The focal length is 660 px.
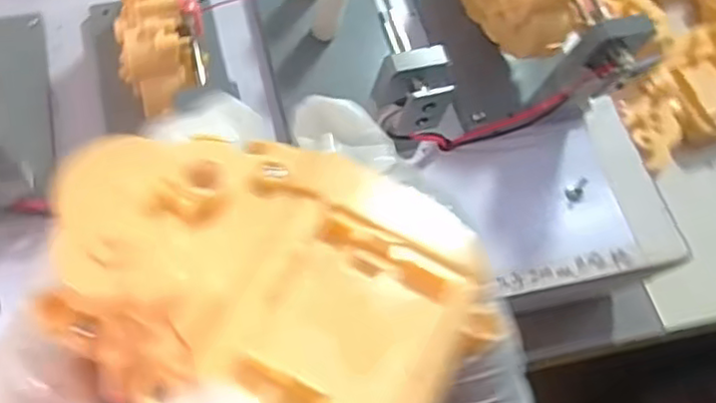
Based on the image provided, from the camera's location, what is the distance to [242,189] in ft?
0.524

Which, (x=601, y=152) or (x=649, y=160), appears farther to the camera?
(x=649, y=160)

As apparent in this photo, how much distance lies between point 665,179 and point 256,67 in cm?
28.2

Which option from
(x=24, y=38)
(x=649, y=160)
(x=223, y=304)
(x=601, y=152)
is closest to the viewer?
(x=223, y=304)

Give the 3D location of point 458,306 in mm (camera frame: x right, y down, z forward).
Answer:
(21, 23, 156)

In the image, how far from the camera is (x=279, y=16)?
14.35 inches

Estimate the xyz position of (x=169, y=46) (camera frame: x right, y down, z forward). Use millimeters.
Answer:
(-80, -66, 266)

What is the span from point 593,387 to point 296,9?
75.5 centimetres

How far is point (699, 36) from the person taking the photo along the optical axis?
0.478m

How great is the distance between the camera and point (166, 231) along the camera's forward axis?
0.142 meters

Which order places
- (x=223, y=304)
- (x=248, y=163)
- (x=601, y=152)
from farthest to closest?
1. (x=601, y=152)
2. (x=248, y=163)
3. (x=223, y=304)

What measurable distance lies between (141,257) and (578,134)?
30.0 cm

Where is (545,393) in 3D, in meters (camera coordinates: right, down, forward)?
(0.232, 0.243, 0.949)

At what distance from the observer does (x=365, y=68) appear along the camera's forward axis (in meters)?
0.364

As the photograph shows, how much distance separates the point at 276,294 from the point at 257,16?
25.5 centimetres

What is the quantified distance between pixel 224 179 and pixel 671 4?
47.8cm

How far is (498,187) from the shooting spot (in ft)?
1.191

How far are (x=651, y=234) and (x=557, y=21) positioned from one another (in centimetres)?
12.1

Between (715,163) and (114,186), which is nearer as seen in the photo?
(114,186)

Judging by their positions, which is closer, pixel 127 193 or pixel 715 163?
pixel 127 193

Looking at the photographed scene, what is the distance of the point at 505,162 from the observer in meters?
0.368

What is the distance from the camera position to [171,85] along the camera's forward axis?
10.89 inches

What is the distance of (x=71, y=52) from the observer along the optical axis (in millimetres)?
341
